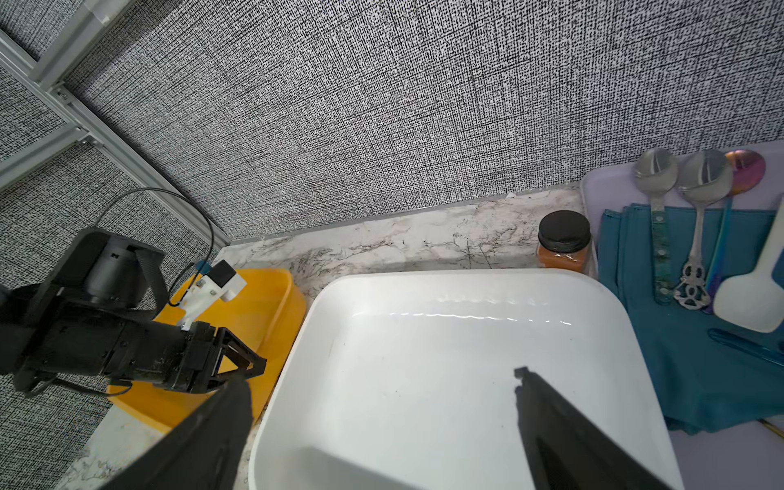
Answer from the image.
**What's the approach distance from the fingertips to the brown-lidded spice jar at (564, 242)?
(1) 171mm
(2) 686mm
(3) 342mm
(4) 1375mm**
1

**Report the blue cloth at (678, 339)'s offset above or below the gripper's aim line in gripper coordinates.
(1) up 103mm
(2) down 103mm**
2

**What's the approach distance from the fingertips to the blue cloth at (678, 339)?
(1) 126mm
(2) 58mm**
1

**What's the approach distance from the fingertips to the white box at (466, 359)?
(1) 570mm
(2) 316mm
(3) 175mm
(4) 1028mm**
3

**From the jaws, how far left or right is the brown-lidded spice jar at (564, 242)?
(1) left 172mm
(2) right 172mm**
2

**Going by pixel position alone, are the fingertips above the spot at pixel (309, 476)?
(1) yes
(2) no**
1

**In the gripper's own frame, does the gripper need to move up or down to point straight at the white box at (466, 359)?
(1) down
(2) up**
1

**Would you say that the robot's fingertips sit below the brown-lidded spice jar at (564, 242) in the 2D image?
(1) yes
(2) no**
1

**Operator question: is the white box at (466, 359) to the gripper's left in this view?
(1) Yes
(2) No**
2

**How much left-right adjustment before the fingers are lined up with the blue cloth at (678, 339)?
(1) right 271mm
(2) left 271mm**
1

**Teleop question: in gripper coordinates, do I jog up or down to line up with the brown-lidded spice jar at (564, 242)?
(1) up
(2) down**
2

